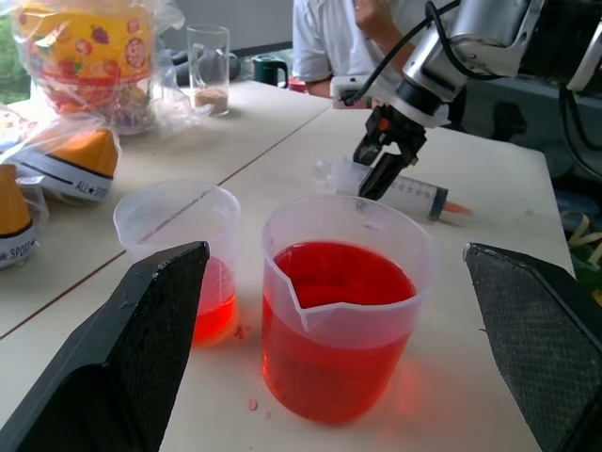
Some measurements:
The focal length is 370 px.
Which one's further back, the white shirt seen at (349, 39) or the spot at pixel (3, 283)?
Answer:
the white shirt seen at (349, 39)
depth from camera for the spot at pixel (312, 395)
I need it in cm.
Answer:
20.4 cm
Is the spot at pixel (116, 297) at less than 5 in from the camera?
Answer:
yes
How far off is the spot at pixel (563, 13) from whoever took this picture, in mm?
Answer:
270 mm
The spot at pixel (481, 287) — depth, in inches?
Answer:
3.5 in
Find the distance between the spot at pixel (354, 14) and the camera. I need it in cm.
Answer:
91.2 cm
